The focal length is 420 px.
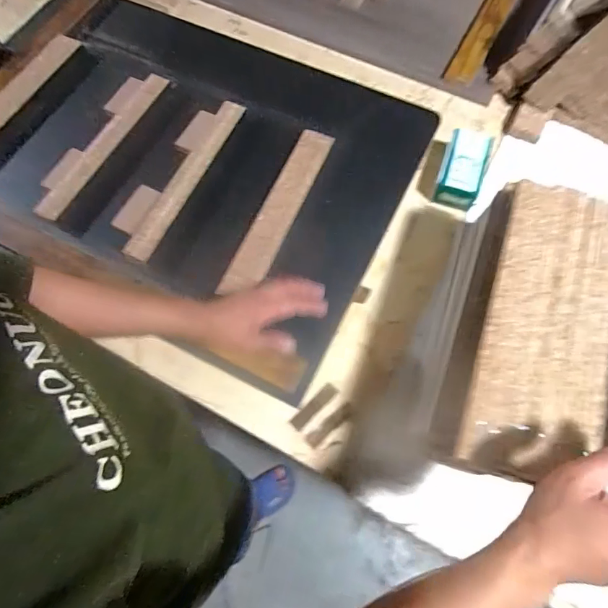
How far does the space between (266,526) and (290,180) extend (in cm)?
98.5

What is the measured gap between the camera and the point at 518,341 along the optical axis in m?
0.401

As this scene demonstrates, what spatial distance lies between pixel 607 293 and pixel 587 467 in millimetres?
210

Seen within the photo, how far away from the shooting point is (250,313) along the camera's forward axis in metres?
0.481

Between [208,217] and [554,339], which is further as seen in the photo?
[208,217]

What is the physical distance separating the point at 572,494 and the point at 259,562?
1.055 metres

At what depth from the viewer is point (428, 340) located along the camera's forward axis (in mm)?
580

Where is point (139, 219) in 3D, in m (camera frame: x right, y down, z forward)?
(-0.244, -0.126, 0.626)

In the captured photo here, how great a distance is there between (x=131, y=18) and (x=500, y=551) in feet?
3.270

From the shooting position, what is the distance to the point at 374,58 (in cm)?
77.9

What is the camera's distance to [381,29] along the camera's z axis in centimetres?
79.9

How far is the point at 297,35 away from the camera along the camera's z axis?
2.652 feet

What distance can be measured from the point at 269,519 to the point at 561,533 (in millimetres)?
1071

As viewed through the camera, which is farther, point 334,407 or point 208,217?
point 208,217

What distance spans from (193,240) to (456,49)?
1.931 ft

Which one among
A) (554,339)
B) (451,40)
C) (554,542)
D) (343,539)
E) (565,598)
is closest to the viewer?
(554,542)

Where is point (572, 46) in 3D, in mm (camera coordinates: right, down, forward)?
(393, -377, 619)

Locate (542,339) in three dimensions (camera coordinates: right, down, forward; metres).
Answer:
(0.227, 0.033, 0.402)

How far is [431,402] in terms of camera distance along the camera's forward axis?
54.3cm

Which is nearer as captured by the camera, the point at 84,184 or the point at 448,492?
the point at 448,492

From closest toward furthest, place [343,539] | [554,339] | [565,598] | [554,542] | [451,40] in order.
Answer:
[554,542] → [554,339] → [565,598] → [451,40] → [343,539]

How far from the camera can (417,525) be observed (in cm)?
50.6

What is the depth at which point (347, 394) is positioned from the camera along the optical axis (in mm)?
566
